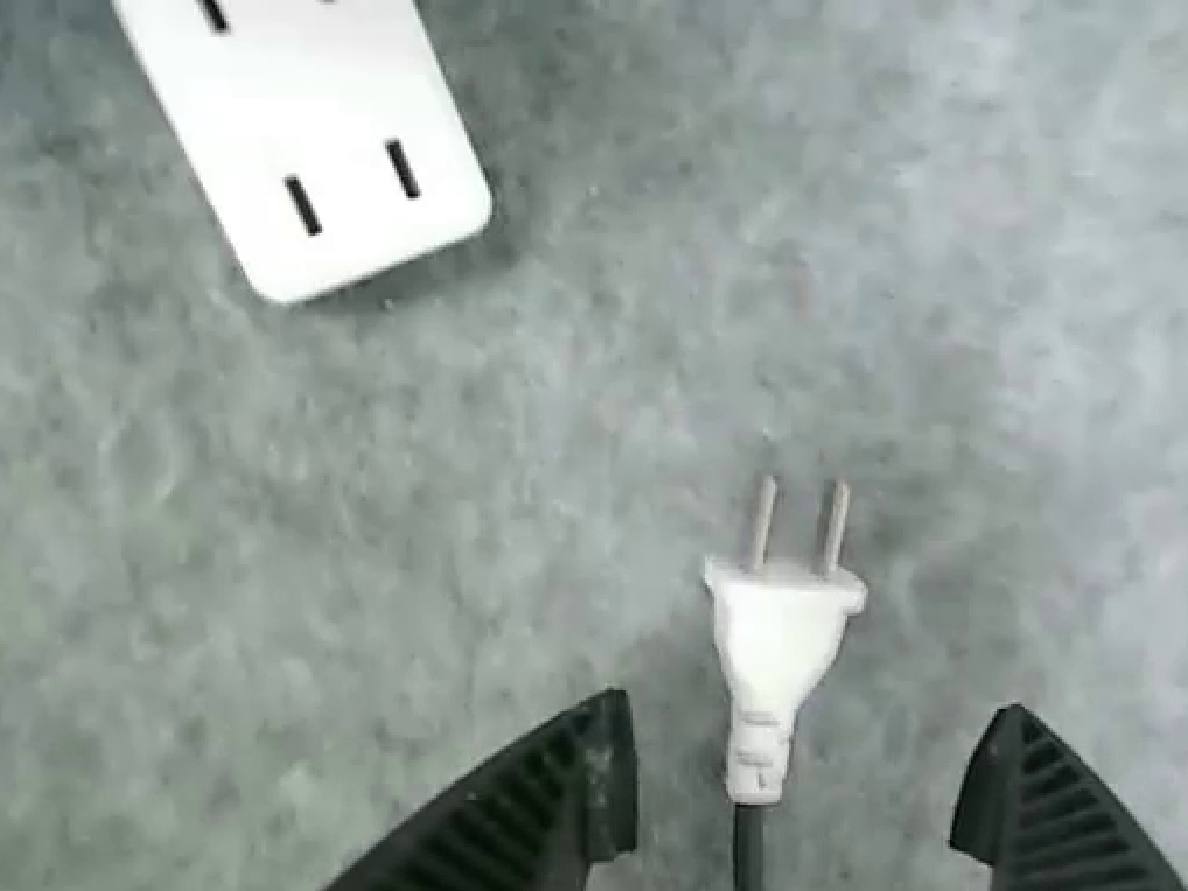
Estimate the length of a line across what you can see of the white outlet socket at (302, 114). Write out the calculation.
Actual size ~ 2.9 cm
Edges: (190, 160), (436, 60)
Size in the image = sqrt((436 - 190)**2 + (160 - 60)**2) = 266 px
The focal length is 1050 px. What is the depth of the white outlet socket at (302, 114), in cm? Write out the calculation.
Depth = focal length * actual size / size in the image = 1050 * 2.9 / 266 = 11.4 cm
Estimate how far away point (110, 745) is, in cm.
14.2
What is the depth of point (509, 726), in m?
0.16
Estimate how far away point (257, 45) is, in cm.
11.4
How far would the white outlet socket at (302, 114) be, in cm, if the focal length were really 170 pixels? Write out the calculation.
Depth = focal length * actual size / size in the image = 170 * 2.9 / 266 = 1.9 cm
